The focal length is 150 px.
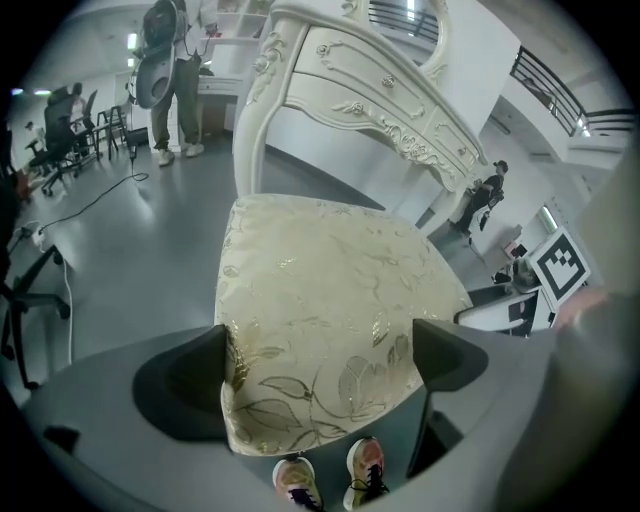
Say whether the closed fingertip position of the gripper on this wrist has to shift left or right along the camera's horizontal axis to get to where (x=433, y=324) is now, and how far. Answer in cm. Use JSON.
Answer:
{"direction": "right", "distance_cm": 5.4}

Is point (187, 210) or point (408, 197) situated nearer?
point (187, 210)

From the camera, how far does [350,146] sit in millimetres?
1151

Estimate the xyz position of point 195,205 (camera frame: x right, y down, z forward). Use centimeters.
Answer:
(-73.1, -27.6, 69.8)

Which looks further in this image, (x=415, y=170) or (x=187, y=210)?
(x=415, y=170)

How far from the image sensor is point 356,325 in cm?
9.5

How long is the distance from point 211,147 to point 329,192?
1.499 meters

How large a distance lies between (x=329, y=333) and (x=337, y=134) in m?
1.542

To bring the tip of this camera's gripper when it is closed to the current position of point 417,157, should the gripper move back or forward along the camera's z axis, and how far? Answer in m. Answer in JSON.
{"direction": "forward", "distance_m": 0.308}

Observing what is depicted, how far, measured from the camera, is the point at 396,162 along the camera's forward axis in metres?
1.032

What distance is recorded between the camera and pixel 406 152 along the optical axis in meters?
0.399

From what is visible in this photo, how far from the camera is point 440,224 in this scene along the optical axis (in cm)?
74.2

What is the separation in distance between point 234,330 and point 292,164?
1.810 m

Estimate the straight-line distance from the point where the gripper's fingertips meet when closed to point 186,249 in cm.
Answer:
73.2

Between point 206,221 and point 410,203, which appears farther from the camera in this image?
point 410,203

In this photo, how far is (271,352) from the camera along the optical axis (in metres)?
0.072

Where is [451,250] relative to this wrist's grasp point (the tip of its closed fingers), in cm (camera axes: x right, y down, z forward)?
(167.9, -8.9, 150.9)

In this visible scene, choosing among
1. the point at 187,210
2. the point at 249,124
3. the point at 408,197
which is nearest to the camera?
the point at 249,124

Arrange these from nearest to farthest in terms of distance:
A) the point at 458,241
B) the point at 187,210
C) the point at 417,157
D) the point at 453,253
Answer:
the point at 417,157 < the point at 187,210 < the point at 453,253 < the point at 458,241

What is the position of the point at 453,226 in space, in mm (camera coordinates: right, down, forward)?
(2919, -597, 2712)

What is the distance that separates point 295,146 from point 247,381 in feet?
5.952

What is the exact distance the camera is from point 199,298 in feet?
1.439

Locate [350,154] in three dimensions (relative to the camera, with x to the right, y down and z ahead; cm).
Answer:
(25.0, -88.0, 119.0)

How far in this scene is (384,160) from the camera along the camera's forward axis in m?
1.074

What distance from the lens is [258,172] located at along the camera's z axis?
1.201 feet

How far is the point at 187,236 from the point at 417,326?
0.851 m

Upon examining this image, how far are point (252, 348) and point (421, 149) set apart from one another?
0.639m
